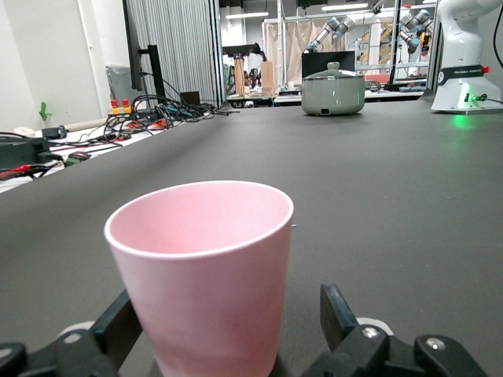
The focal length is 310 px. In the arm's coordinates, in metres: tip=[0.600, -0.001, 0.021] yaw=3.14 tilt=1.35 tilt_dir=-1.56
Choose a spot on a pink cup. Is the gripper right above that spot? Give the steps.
Pink cup: at (191, 292)
Where the gripper would land: (234, 306)
Gap right in the picture ≈ -0.007 m
Gap up in the picture ≈ -0.054 m, ignoring height (the point only appears above the landing spot because of the viewpoint)
Picture right, in the arm's axes = (cos(yaw), sin(yaw)) = (cos(3.14), sin(3.14)) = (-1.000, 0.002)
Picture up, in the arm's axes = (-sin(yaw), cos(yaw)) = (-0.002, -1.000)
Move = gap right · picture right + gap up · picture up = -0.007 · (-1.000, 0.002) + (-0.054) · (-0.002, -1.000) = (0.007, 0.054) m
Goal = tip + move = (0.600, -0.001) + (0.007, 0.054) = (0.607, 0.053) m
Length of the move = √(0.007² + 0.054²) = 0.054 m
Lined up (within 0.02 m)? 0.054 ≥ 0.02, so no
